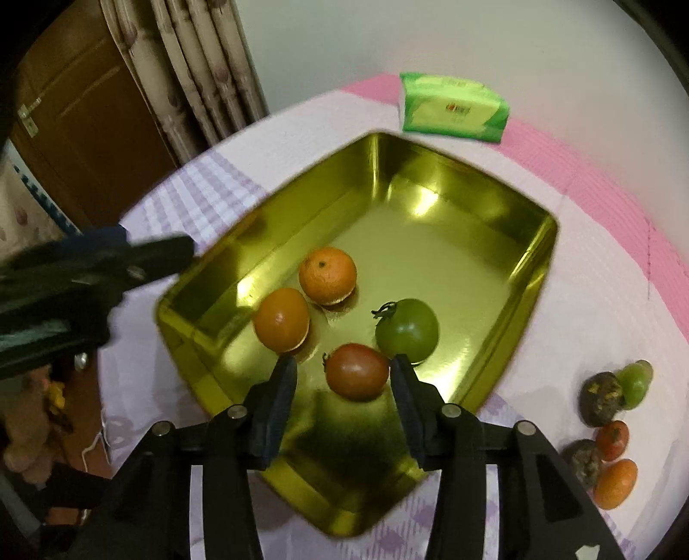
**Question:** Answer this for the image: the surface at (471,437) closer to the camera than the surface at (412,306)?
**Answer:** yes

**Question:** For this image, determine the depth of the surface at (541,414). I need it in cm. No need to be exact. Reply in plain English.
**Answer:** Relative to the camera, the surface at (541,414) sits at a depth of 12 centimeters.

**Question:** The gold tray located at (508,297) or the surface at (390,93): which one is nearer the camera? Reply in plain English.
**Answer:** In the depth comparison of the gold tray located at (508,297) and the surface at (390,93), the closer one is the gold tray located at (508,297).

**Question:** Is the separation between the red tomato located at (357,371) and the camera under 7.7 centimeters?
**Answer:** no

**Question:** depth from camera for the surface at (499,225)
I need it in cm. No need to be exact. Reply in plain English.
**Answer:** Relative to the camera, the surface at (499,225) sits at a depth of 18 centimeters.

**Question:** Compute the depth of the surface at (404,70) in camera coordinates. I need it in cm. No need to be exact. Reply in plain English.
**Answer:** In camera coordinates, the surface at (404,70) has a depth of 38 centimeters.

**Question:** Estimate how far from the lens the surface at (435,455) is. I need it in cm. No need to be exact. Reply in plain English.
**Answer:** The surface at (435,455) has a depth from the camera of 6 centimeters.

